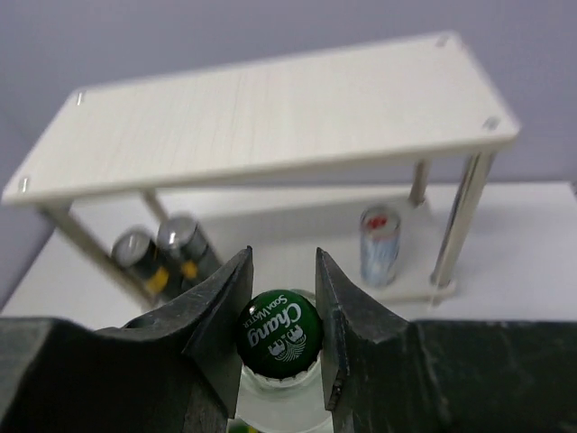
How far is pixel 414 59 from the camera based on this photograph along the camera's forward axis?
0.387 metres

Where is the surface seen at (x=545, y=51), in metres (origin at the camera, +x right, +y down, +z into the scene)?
(0.366, -0.238, 0.513)

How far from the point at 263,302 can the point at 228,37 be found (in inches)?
21.51

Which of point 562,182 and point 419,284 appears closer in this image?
point 419,284

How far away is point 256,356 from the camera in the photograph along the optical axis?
0.340ft

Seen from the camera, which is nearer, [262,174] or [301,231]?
[262,174]

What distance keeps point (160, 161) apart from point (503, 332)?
0.349 m

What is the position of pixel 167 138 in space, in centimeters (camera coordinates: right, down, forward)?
(-13.2, -7.8, 36.2)

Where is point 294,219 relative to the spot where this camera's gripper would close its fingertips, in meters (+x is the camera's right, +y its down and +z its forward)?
(0.002, -0.010, 0.482)

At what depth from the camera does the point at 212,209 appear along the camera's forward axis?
0.756 metres

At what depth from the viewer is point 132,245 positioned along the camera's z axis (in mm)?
459

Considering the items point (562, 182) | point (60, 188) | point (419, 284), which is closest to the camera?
point (60, 188)

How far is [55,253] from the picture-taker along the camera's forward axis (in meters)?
0.756

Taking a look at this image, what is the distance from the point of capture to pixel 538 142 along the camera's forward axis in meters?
0.637

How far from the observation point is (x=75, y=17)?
0.559m

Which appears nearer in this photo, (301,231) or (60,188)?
(60,188)

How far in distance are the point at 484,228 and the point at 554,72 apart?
26.7 centimetres

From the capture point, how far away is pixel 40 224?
780 millimetres

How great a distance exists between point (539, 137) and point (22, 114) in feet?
3.331

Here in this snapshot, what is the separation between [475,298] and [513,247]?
0.124 metres

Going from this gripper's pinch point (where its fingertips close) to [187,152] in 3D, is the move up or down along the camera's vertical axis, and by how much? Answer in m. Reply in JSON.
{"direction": "up", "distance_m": 0.078}

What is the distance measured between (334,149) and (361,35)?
0.307 metres

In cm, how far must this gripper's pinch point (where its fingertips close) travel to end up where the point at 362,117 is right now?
22.6

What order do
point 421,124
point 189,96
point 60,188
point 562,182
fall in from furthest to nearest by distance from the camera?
point 562,182, point 189,96, point 60,188, point 421,124

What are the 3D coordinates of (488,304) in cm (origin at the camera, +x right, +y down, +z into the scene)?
(30.0, 14.0, 54.9)

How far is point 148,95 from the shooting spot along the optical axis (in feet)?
1.392

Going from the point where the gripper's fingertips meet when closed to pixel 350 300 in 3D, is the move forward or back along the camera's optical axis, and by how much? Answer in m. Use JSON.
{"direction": "back", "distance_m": 0.059}
